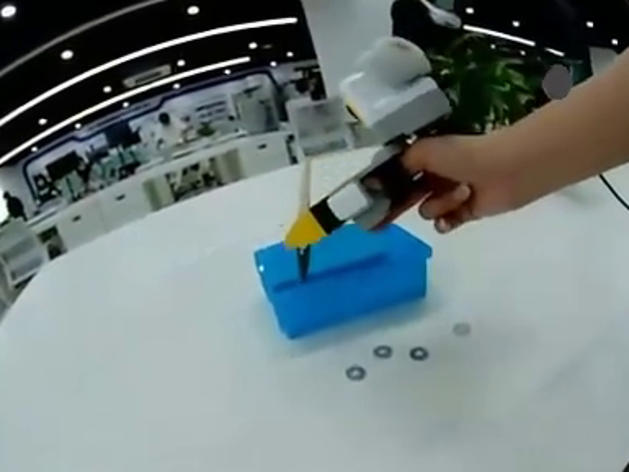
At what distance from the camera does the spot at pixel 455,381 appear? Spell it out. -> two hundred thirty-four millimetres
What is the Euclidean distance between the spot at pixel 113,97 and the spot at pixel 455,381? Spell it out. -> five thousand eight hundred six millimetres
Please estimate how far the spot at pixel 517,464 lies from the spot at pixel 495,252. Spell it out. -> two hundred ninety-seven millimetres
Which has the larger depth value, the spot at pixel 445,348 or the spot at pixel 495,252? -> the spot at pixel 495,252
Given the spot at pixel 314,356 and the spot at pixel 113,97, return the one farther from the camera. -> the spot at pixel 113,97
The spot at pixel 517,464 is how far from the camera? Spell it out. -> one hundred fifty-seven millimetres
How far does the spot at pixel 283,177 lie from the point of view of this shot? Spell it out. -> one thousand fourteen millimetres
